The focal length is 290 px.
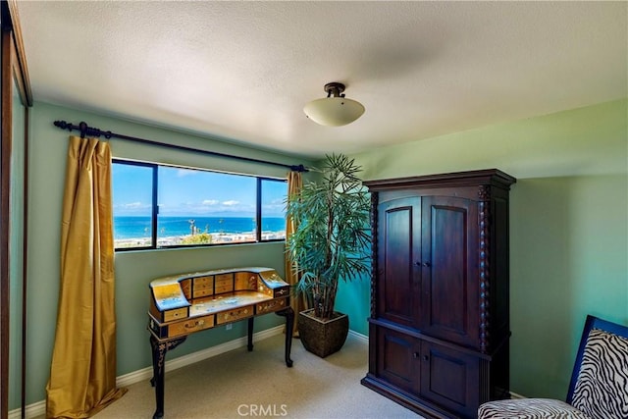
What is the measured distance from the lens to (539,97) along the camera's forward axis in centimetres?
197

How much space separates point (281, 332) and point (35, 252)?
2.59 m

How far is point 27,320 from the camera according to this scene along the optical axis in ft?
6.91

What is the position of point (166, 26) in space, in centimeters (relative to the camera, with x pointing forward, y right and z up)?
(127, -65, 81)

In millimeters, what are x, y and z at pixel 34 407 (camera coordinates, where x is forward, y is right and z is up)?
(2117, -2050, -1456)

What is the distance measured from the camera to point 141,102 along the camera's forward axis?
2.12 meters

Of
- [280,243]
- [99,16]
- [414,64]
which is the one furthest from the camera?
[280,243]

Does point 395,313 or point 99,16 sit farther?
point 395,313

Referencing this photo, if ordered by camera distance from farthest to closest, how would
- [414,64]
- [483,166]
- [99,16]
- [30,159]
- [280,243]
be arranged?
[280,243], [483,166], [30,159], [414,64], [99,16]

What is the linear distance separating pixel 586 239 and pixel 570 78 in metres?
1.17

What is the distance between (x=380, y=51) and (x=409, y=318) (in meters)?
2.02

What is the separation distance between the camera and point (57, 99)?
2.10m

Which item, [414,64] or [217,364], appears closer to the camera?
[414,64]

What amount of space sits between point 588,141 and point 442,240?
1252mm

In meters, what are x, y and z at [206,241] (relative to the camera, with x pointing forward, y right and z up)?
(3.14, -1.17, -0.35)

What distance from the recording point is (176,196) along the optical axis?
292 centimetres

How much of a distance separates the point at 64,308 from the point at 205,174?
164cm

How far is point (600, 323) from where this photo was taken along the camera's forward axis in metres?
1.89

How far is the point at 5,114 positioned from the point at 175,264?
72.6 inches

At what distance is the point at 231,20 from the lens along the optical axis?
1.23 meters

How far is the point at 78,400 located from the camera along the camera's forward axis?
214cm

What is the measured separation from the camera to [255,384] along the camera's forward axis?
259 centimetres

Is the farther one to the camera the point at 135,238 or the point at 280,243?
the point at 280,243
